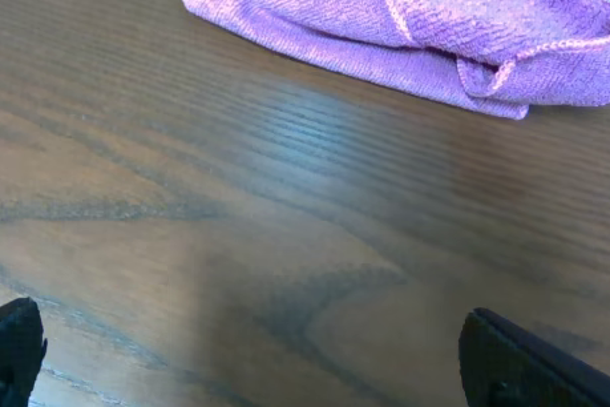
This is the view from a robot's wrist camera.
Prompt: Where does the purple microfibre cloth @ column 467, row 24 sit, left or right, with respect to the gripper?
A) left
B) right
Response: B

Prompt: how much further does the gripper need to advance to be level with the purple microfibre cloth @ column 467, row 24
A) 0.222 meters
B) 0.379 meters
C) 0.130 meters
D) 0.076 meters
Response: C

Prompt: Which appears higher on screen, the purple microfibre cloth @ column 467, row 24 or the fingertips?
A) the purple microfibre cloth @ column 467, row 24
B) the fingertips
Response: A

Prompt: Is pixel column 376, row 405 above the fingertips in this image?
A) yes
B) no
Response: B

